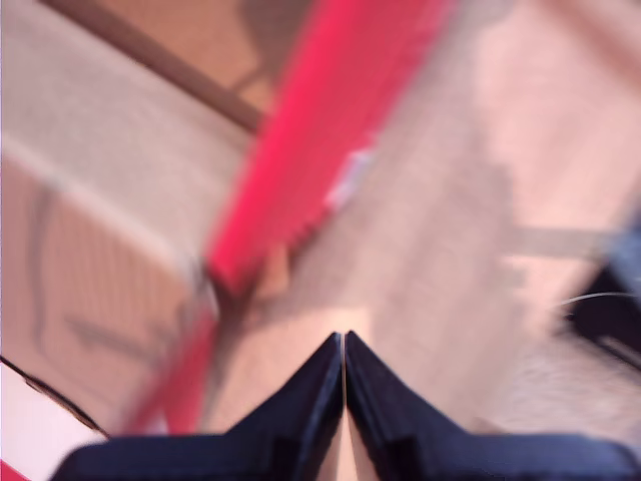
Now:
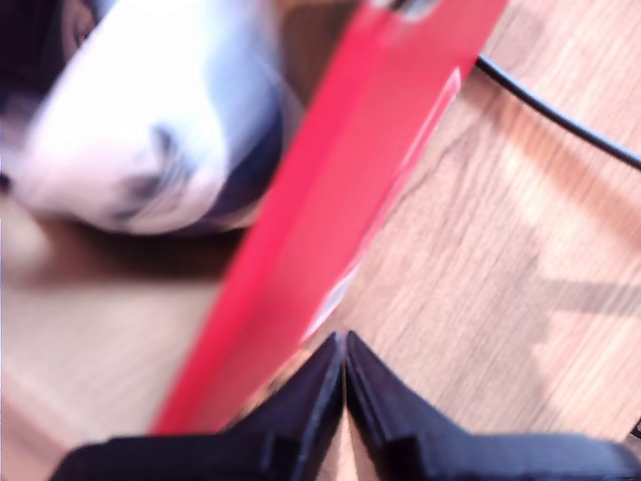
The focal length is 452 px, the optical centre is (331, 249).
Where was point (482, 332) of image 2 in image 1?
[467, 174]
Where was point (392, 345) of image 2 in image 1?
[380, 193]
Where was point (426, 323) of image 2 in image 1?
[413, 168]
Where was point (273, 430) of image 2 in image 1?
on the gripper
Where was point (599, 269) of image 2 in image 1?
[583, 102]
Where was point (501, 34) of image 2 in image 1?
out of view
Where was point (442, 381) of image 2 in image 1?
[427, 225]
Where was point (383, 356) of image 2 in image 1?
[371, 204]
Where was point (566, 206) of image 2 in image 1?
[555, 39]
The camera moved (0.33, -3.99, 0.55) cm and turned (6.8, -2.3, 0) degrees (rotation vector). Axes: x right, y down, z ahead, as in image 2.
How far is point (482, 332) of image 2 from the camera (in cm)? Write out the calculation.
Same point in image 1: (467, 174)
Lens distortion: small
Without the rotation = (467, 174) rotated by (-6.8, 2.3, 0) degrees = (485, 228)
Shift in y = 228 - 332 = -104 px
Pixels from centre = 228 - 249 = -21 px
Depth = (focal length · move down - pixels from centre · move ahead) / shift = (452 · (-3.99) - (-21) · 0.55) / (-104) = (-1803.48 - (-11.55)) / (-104) = -1791.93 / (-104) = 17.2 cm
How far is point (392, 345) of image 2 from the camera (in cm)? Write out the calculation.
Same point in image 1: (380, 193)
Lens distortion: small
Without the rotation = (380, 193) rotated by (-6.8, 2.3, 0) degrees = (398, 247)
Shift in y = 247 - 345 = -98 px
Pixels from centre = 247 - 249 = -2 px
Depth = (focal length · move down - pixels from centre · move ahead) / shift = (452 · (-3.99) - (-2) · 0.55) / (-98) = (-1803.48 - (-1.1)) / (-98) = -1802.38 / (-98) = 18.4 cm
